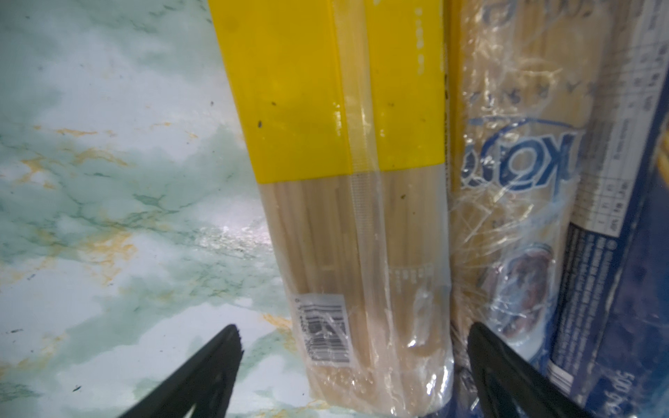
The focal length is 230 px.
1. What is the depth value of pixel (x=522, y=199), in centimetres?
approx. 8.1 centimetres
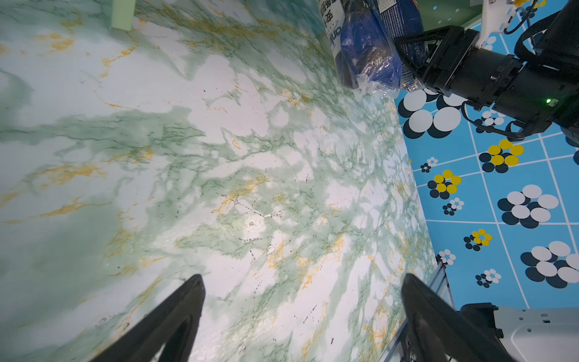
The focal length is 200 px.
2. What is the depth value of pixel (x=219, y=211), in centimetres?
approx. 20.2 centimetres
